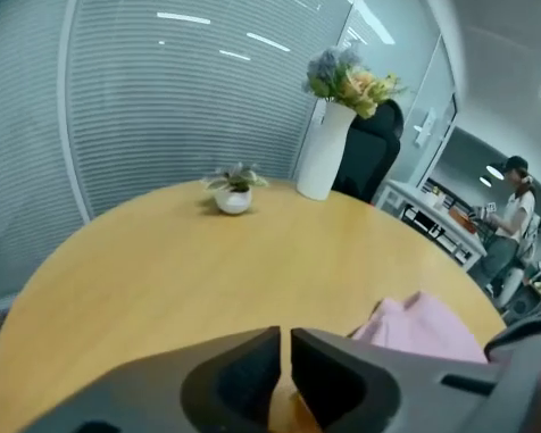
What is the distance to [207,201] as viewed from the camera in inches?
12.11

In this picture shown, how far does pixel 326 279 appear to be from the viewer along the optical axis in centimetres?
21.0

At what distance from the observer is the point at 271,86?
674 mm

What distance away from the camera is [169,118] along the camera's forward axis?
0.562 m

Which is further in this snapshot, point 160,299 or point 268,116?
point 268,116

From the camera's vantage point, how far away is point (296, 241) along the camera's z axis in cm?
26.6

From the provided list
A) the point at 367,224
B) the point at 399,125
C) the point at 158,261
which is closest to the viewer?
the point at 158,261

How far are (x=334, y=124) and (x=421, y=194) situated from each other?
164.1 cm

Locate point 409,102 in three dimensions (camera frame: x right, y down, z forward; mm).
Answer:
(1188, -1082, 1135)

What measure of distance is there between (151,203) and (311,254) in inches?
10.83

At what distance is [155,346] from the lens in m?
0.103

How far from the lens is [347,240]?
1.009 ft

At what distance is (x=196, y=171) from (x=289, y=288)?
70.1cm

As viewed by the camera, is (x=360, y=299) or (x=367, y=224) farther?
(x=367, y=224)

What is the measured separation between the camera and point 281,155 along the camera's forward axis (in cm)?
91.0

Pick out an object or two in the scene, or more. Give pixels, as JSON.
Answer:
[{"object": "person", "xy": [514, 198]}]

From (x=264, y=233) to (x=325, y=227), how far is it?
0.135 metres

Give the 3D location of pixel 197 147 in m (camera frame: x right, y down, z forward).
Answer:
(-0.299, -0.287, 0.676)
